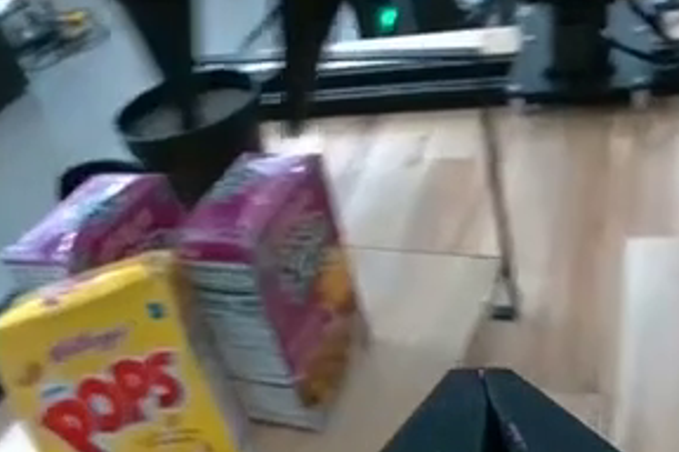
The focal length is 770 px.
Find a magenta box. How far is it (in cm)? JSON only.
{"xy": [116, 220], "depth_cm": 35.1}
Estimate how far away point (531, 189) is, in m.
0.604
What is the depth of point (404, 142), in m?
0.703
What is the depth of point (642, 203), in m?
0.561
